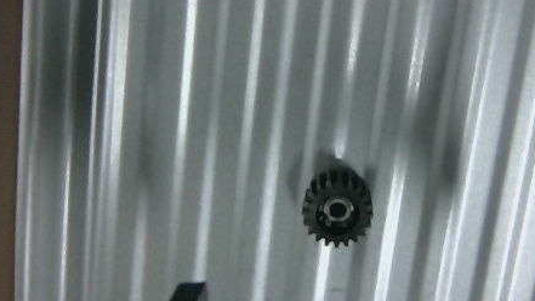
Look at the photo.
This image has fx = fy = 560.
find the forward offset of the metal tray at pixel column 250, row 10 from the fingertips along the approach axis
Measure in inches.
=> Roughly 0.8 inches.
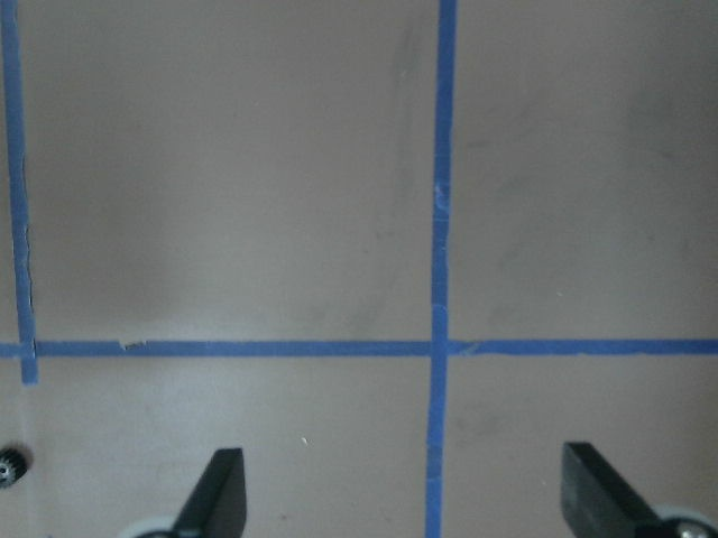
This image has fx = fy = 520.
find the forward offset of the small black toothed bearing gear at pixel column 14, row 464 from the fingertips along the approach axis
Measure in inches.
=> Roughly 5.7 inches.
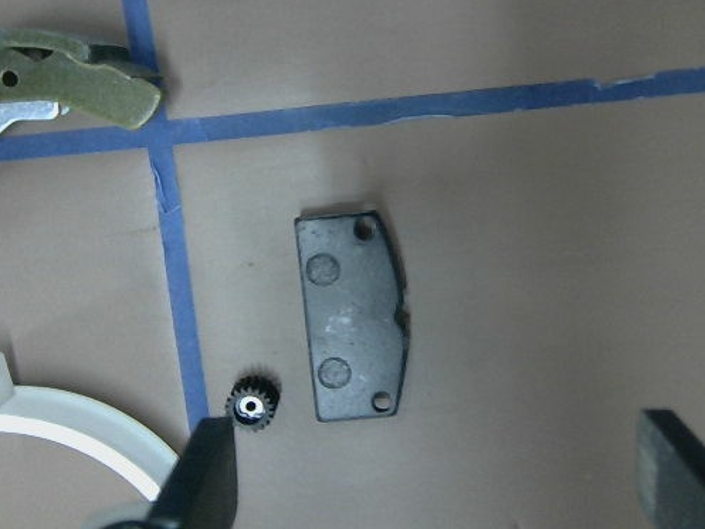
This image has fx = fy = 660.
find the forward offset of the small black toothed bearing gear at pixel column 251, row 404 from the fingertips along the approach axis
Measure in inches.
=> Roughly 4.6 inches.
